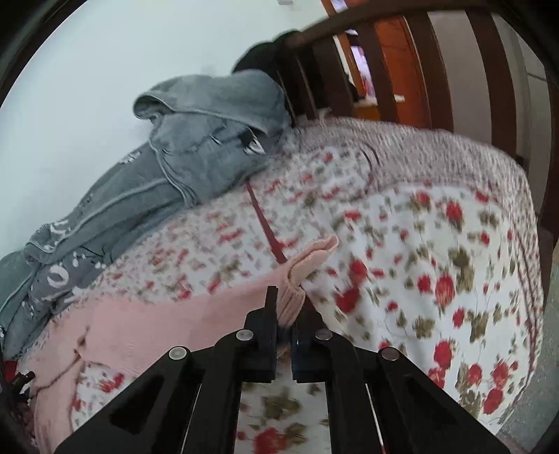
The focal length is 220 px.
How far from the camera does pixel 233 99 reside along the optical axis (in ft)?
1.30

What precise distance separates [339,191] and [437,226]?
0.14 metres

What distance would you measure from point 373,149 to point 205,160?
329 millimetres

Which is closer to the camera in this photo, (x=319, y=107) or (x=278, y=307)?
(x=278, y=307)

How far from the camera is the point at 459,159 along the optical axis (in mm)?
189

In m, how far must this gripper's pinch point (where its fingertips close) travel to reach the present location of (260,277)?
0.07

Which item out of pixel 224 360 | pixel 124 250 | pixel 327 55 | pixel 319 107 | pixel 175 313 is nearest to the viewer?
pixel 224 360

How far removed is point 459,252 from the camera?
0.409ft

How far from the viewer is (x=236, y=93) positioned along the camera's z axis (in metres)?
0.40

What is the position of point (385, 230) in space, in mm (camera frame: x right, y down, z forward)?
(89, -6, 174)

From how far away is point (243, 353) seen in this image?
71 millimetres

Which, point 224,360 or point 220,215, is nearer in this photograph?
point 224,360

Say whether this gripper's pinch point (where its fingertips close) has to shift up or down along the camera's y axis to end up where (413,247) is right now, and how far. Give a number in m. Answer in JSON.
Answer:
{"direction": "up", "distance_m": 0.029}

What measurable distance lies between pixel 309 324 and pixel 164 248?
35.7cm

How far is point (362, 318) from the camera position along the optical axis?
0.409ft

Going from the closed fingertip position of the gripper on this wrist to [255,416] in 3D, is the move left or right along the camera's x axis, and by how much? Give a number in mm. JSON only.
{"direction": "left", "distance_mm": 18}

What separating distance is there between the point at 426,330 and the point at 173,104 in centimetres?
60.0

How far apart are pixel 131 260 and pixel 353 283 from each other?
45.2 centimetres

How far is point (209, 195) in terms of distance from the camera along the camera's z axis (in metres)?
0.45

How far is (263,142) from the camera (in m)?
0.45

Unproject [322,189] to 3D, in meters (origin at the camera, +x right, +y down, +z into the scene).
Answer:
(0.055, -0.066, 0.290)

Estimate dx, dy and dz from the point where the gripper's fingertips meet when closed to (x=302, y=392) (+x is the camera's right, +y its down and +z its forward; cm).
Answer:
(1.0, 5.5, -2.7)

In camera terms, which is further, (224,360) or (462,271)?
(462,271)

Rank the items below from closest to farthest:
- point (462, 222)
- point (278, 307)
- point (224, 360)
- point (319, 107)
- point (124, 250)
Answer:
point (224, 360), point (278, 307), point (462, 222), point (124, 250), point (319, 107)

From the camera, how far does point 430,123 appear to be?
265mm

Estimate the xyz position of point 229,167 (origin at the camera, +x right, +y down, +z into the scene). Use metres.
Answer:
(-0.114, -0.147, 0.423)

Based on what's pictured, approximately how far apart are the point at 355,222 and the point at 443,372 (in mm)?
152
